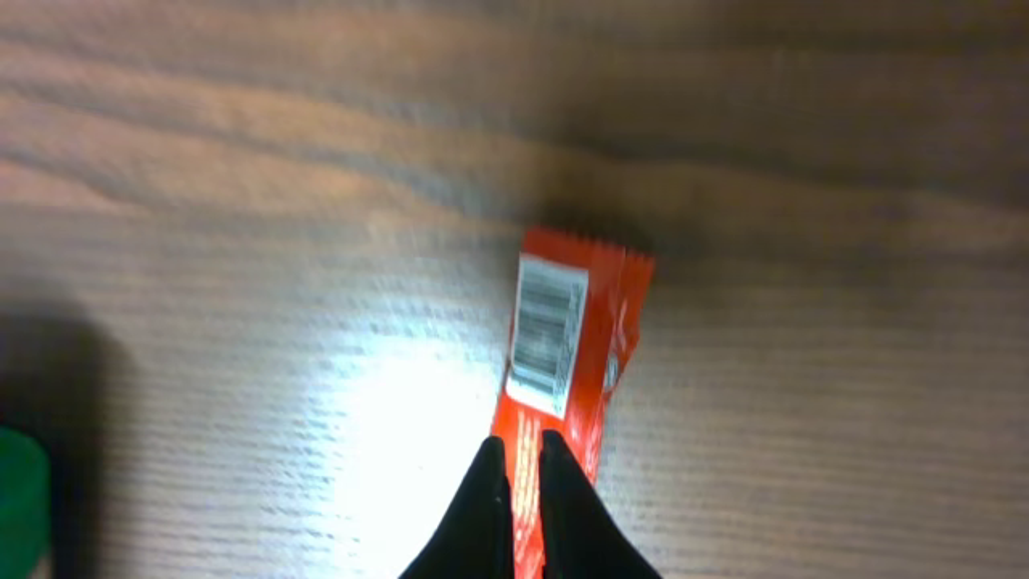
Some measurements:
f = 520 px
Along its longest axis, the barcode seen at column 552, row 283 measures 3 cm.
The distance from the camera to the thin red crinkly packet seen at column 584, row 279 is 12 cm.
